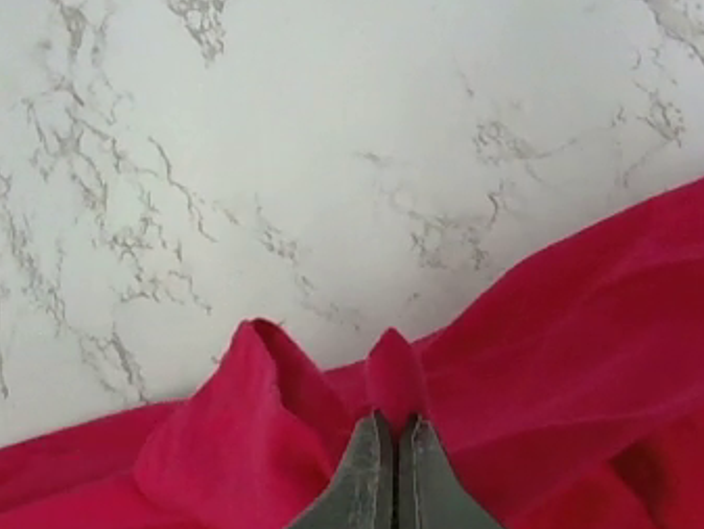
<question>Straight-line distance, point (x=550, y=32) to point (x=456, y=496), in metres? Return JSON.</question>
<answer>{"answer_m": 0.272}</answer>
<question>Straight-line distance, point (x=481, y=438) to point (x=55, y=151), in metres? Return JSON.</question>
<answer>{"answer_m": 0.281}</answer>
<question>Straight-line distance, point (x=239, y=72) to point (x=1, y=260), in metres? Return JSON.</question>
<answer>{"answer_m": 0.164}</answer>
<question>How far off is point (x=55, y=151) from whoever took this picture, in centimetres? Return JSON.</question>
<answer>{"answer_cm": 44.1}</answer>
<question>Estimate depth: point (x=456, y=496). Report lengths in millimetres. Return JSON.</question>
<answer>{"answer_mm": 102}</answer>
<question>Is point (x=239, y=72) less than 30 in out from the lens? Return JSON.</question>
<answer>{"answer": true}</answer>
